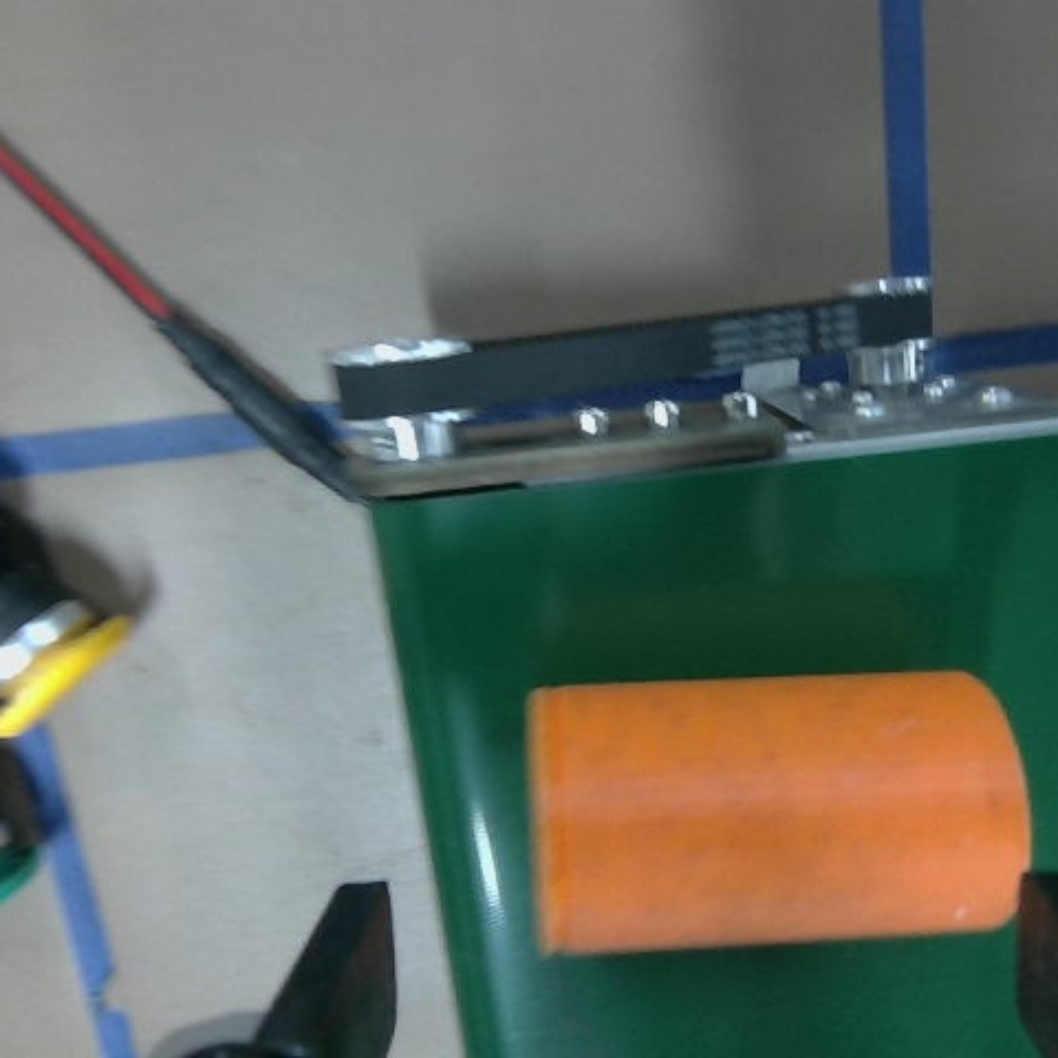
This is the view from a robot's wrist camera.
The orange cylinder: how wide (mm)? Just the number. -> 49
